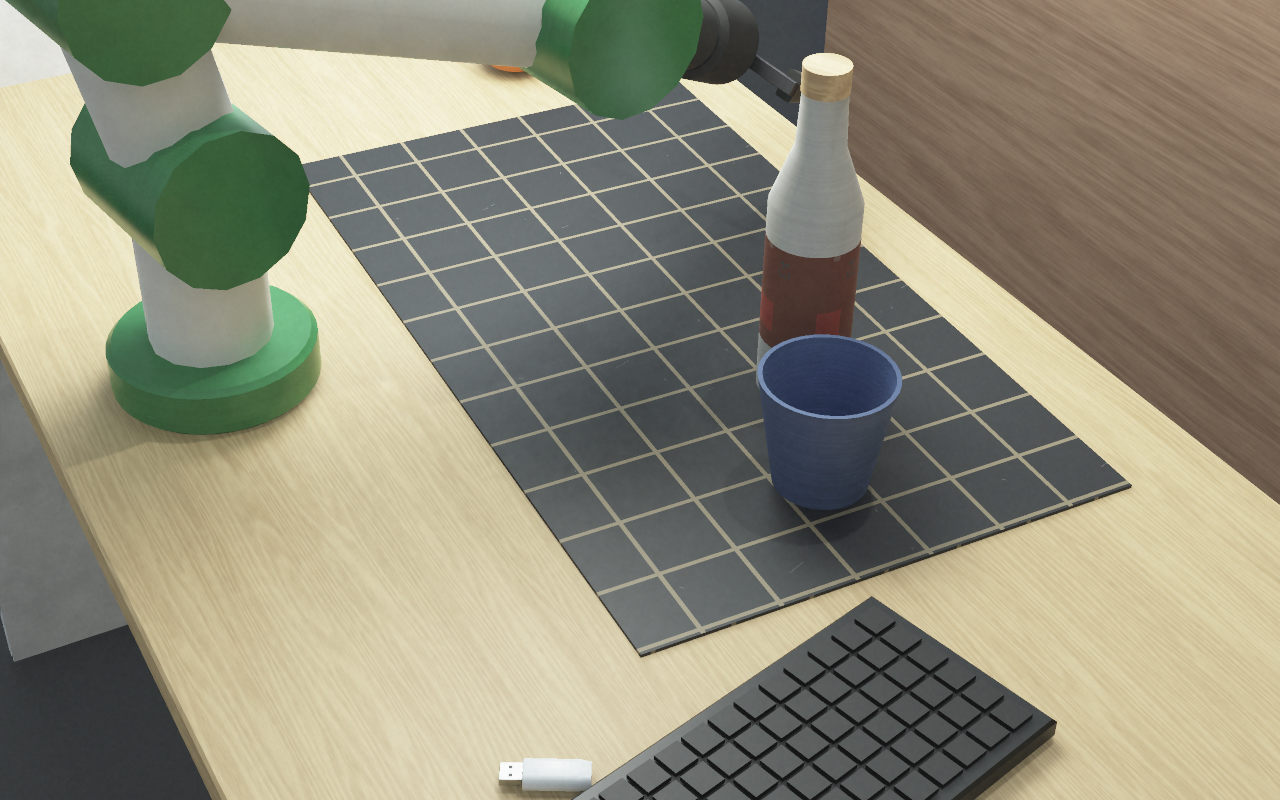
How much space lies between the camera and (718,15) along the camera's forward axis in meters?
1.27

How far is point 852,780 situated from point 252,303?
494 mm

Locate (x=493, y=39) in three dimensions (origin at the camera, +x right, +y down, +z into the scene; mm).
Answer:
(-87, -215, 1111)

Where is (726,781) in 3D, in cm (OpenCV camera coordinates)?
(4.4, 19.2, 94.0)

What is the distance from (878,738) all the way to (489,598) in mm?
241

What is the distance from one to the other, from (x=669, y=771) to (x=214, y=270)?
419mm

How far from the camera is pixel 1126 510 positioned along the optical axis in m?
1.14

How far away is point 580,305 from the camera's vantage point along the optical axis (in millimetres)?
1305

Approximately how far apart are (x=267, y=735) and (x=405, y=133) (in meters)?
0.66

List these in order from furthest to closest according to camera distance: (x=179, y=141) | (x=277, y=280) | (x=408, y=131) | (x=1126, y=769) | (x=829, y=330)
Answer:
1. (x=408, y=131)
2. (x=277, y=280)
3. (x=829, y=330)
4. (x=179, y=141)
5. (x=1126, y=769)

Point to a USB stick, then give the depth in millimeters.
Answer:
(547, 774), 947 millimeters

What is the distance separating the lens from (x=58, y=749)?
1.79m

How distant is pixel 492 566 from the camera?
1.09 meters

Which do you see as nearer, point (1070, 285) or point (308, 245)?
point (308, 245)

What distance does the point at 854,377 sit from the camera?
1146 millimetres

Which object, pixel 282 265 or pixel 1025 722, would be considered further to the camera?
pixel 282 265

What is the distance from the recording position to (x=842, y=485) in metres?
1.12

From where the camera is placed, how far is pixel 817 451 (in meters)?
1.09
